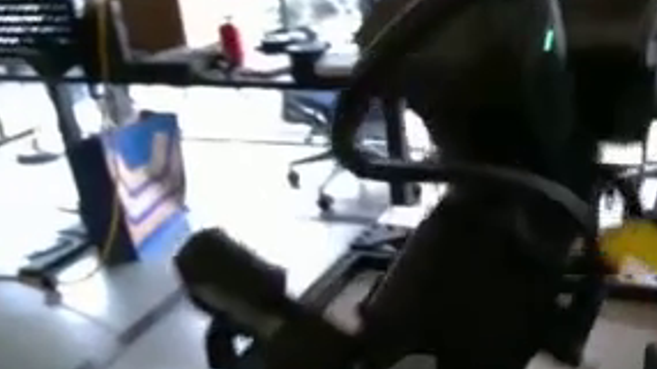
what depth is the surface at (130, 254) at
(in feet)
9.9 feet
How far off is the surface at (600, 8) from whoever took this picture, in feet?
0.9 feet
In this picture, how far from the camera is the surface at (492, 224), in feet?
0.8 feet
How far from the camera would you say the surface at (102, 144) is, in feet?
9.7 feet
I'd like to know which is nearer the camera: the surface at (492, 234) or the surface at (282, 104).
the surface at (492, 234)
